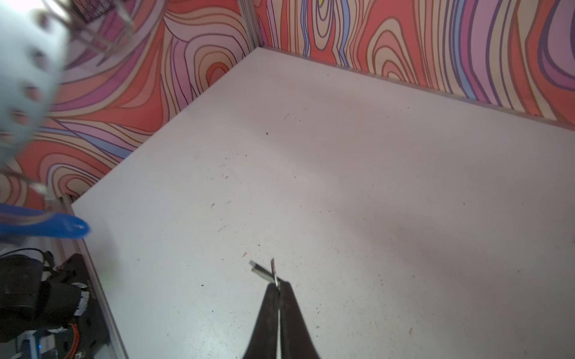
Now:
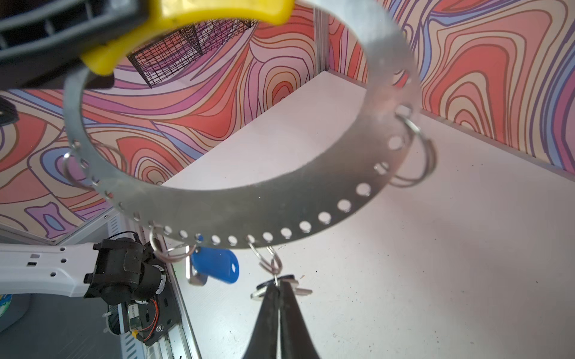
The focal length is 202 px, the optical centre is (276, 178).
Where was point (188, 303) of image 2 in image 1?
[118, 317]
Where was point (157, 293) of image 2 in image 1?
[77, 314]
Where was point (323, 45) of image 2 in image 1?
[252, 20]
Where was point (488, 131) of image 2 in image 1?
[411, 77]
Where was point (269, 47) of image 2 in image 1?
[189, 23]
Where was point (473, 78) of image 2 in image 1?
[389, 25]
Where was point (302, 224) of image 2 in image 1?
moved
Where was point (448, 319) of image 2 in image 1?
[390, 258]
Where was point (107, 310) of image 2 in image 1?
[15, 352]
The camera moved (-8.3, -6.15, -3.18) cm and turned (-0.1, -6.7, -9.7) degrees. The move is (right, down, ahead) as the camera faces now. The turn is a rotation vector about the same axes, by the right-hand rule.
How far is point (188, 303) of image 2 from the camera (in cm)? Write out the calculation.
In image 1: (118, 317)
Lens distortion: small, but non-square pixels can throw off triangulation
Depth ≈ 40.3 cm
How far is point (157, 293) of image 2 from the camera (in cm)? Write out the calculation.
In image 1: (77, 314)
Lens distortion: small, but non-square pixels can throw off triangulation
Depth ≈ 41.0 cm
